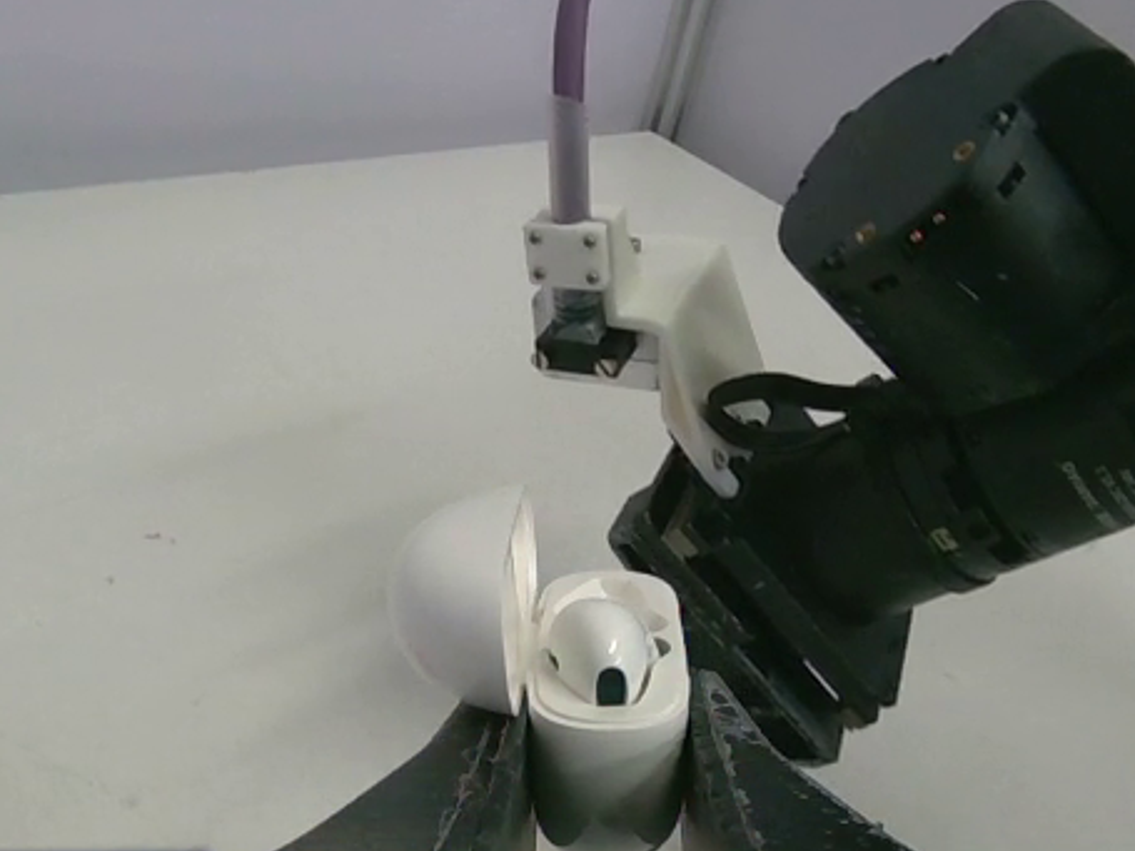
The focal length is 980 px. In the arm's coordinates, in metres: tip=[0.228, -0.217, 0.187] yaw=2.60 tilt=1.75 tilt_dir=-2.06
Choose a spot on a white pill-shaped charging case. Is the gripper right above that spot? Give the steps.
White pill-shaped charging case: pixel (475, 620)
Spot straight below the gripper: (612, 692)
Offset right in the image ~ -0.023 m
Offset up in the image ~ -0.018 m (measured parallel to the ground, though from here the point appears above the landing spot)
Image right, in the arm's axes = (cos(yaw), sin(yaw)) = (cos(2.60), sin(2.60)) = (-0.857, 0.516)
Image up, in the arm's axes = (-sin(yaw), cos(yaw)) = (-0.516, -0.857)
Move = offset right * image right + offset up * image up = -0.023 * (-0.857, 0.516) + (-0.018) * (-0.516, -0.857) = (0.029, 0.004) m
New position = tip + move = (0.228, -0.217) + (0.029, 0.004) = (0.257, -0.213) m
Length of the move = sqrt(0.029**2 + 0.004**2) = 0.029 m
Lined up (within 0.02 m)? 0.029 >= 0.02, so no
